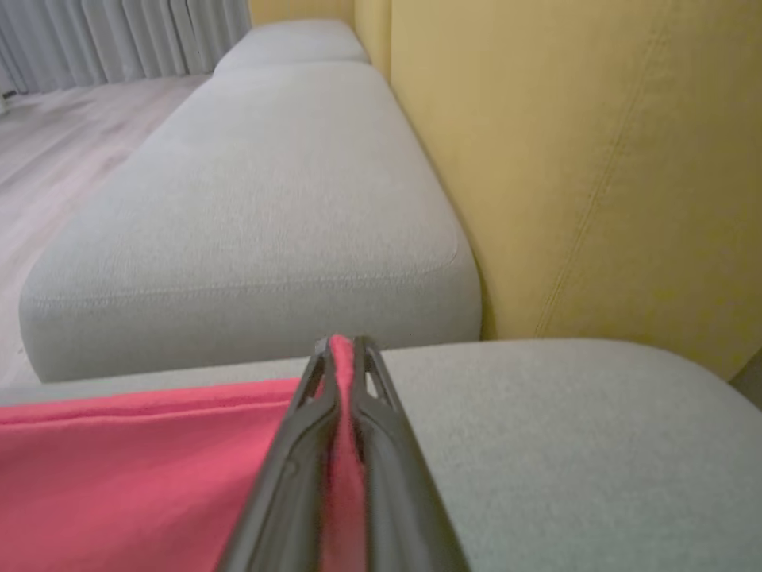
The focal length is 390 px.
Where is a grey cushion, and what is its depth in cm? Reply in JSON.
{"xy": [267, 235], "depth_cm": 44.8}
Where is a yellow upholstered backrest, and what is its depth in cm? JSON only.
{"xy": [631, 121], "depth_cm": 26.8}
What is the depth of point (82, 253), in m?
0.45
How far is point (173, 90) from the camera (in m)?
2.56
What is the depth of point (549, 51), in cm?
32.1
